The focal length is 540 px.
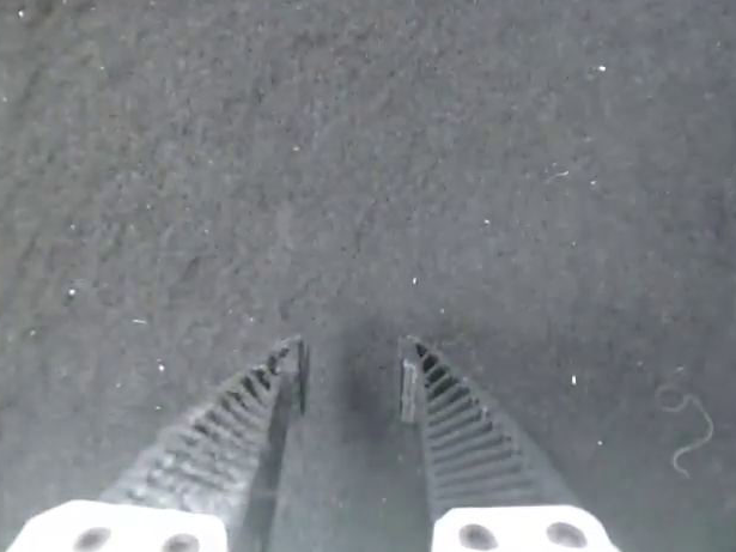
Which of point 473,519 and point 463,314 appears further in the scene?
point 463,314

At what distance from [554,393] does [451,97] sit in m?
0.087

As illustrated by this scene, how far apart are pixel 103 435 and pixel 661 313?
0.158m

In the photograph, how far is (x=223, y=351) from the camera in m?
0.154

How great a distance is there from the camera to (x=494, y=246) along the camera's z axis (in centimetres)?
15.2

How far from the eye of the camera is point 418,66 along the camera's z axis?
15.4cm

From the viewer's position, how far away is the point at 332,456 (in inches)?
5.90

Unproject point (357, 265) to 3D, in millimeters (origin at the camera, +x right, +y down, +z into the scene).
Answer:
(-3, -3, 154)

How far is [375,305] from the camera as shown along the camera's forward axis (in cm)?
15.3

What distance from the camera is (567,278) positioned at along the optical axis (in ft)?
0.495

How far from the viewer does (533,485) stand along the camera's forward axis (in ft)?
0.286

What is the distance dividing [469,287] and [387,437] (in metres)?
0.047

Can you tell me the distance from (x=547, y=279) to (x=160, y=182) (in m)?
0.113

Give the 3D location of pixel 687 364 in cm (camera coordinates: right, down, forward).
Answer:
(8.6, 2.4, 14.9)

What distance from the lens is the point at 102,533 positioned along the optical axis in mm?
76

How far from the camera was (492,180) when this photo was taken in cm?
15.2

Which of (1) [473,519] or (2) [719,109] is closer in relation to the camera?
(1) [473,519]

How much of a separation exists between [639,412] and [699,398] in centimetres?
1.6

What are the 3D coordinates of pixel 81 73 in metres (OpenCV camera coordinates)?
(-0.084, -0.060, 0.160)

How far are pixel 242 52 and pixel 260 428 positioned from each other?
0.110 metres

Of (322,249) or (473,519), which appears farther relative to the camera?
(322,249)
